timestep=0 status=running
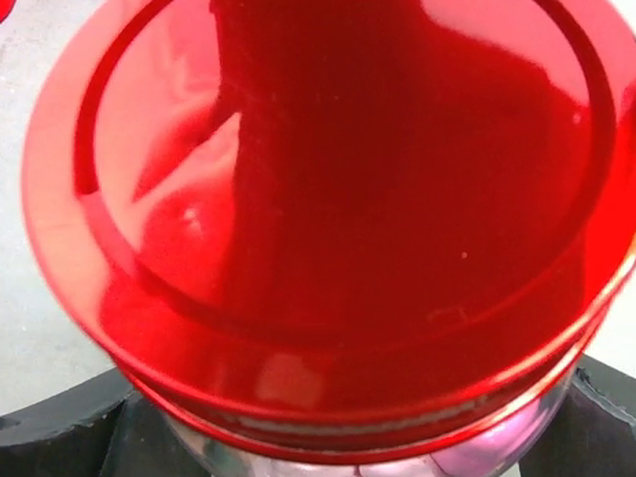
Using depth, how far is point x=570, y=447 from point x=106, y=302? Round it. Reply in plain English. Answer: About 0.08 metres, straight-line.
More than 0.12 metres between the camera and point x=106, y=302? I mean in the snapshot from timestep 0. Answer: No.
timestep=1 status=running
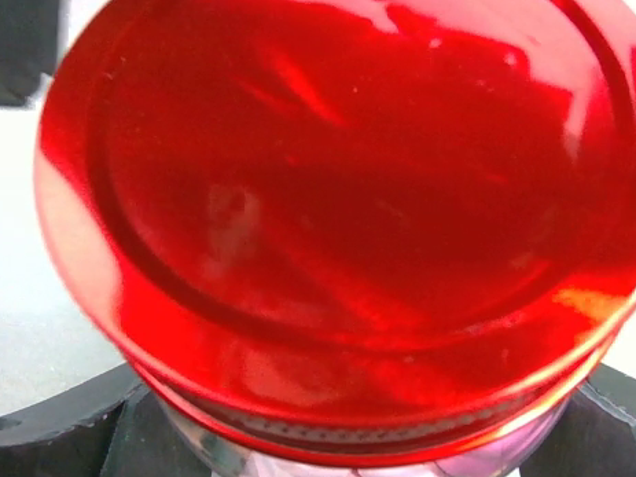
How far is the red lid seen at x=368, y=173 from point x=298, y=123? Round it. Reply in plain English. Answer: About 0.01 metres apart.
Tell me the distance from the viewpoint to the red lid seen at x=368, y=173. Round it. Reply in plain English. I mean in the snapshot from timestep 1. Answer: I'd say 0.05 metres.
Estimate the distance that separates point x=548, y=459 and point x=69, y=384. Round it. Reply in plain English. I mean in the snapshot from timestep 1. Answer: They're about 0.15 metres apart.
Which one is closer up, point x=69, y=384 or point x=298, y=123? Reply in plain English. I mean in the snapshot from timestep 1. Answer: It looks like point x=298, y=123 is nearer.
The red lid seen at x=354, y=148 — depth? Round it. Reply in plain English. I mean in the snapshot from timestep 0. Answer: The camera is 0.05 metres from the red lid seen at x=354, y=148.
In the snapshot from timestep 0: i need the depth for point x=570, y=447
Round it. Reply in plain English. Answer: Looks like 0.09 metres.
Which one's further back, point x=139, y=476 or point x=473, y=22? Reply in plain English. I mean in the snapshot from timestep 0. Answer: Point x=139, y=476 is the more distant one.
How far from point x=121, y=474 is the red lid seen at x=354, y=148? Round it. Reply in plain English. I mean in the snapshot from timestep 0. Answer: Close to 0.06 metres.
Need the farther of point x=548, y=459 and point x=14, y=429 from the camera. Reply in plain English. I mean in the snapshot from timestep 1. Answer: Point x=548, y=459 is the more distant one.
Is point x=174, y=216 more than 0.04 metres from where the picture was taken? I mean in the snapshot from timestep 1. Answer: Yes.
